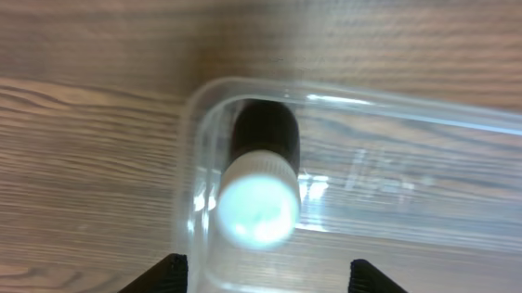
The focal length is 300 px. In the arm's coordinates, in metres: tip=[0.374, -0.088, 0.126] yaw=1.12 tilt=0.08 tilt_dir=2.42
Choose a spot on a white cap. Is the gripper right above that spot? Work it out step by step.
White cap: pixel (258, 204)
Where the gripper would land: (263, 246)
Gap right in the picture ≈ -0.002 m
Gap up in the picture ≈ 0.017 m
Picture right, in the arm's axes = (cos(yaw), sin(yaw)) = (cos(1.12), sin(1.12)) = (0.436, 0.900)
Picture up, in the arm's axes = (-sin(yaw), cos(yaw)) = (-0.900, 0.436)
Move = gap right × picture right + gap up × picture up = -0.002 × (0.436, 0.900) + 0.017 × (-0.900, 0.436) = (-0.016, 0.006) m
New position = tip + move = (0.374, -0.088) + (-0.016, 0.006) = (0.358, -0.082) m
Distance to move = √((-0.016)² + 0.006²) = 0.017 m
Lined up (within 0.02 m)? 0.017 < 0.02, so yes
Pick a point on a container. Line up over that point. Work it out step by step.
Container: pixel (431, 175)
Where the gripper would land: (263, 246)
Gap right in the picture ≈ 0.128 m
Gap up in the picture ≈ -0.024 m, ignoring height (the point only appears above the landing spot because of the viewpoint)
Picture right, in the arm's axes = (cos(yaw), sin(yaw)) = (cos(1.12), sin(1.12)) = (0.436, 0.900)
Picture up, in the arm's axes = (-sin(yaw), cos(yaw)) = (-0.900, 0.436)
Move = gap right × picture right + gap up × picture up = 0.128 × (0.436, 0.900) + (-0.024) × (-0.900, 0.436) = (0.077, 0.105) m
New position = tip + move = (0.374, -0.088) + (0.077, 0.105) = (0.451, 0.017) m
Distance to move = √(0.077² + 0.105²) = 0.130 m
Lined up already (within 0.02 m)? 0.130 ≥ 0.02, so no
